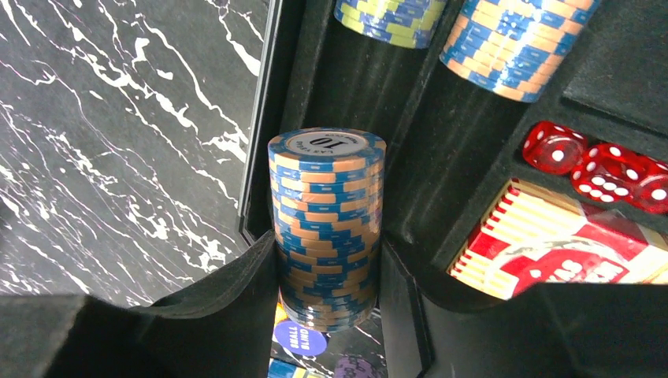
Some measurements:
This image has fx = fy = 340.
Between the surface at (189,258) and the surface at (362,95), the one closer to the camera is the surface at (362,95).
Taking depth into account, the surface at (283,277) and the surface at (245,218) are 0.06 meters apart.
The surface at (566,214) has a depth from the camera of 0.14 meters.
